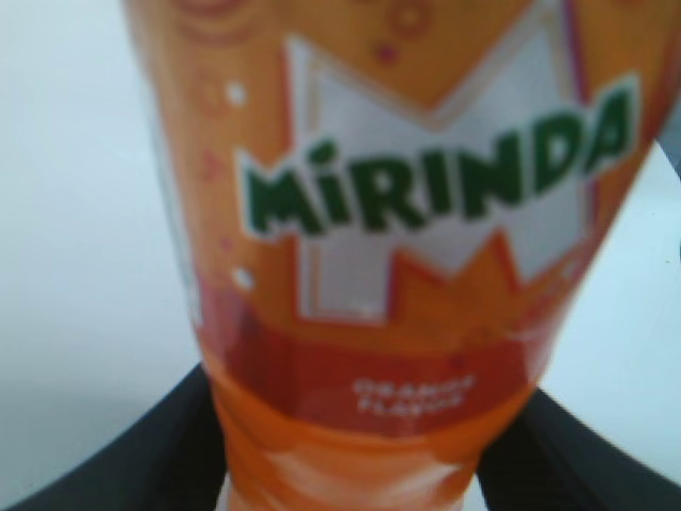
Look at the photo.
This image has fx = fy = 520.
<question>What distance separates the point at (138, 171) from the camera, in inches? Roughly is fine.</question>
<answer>11</answer>
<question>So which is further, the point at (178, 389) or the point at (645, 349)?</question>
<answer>point at (645, 349)</answer>
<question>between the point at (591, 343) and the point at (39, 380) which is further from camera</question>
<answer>point at (591, 343)</answer>
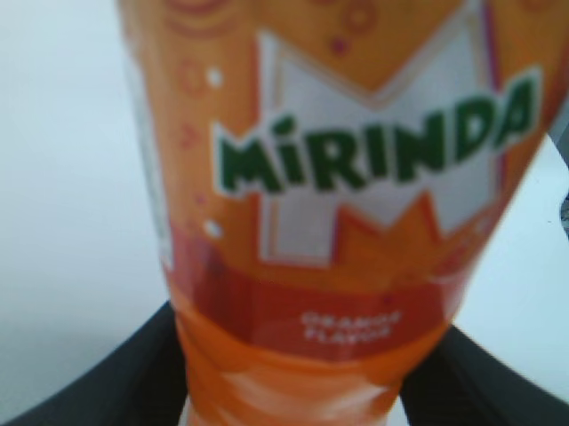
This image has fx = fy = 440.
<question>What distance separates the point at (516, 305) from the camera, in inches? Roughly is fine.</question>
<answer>8</answer>
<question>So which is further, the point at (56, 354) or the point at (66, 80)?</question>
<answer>point at (66, 80)</answer>
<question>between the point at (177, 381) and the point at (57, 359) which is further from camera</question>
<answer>point at (57, 359)</answer>
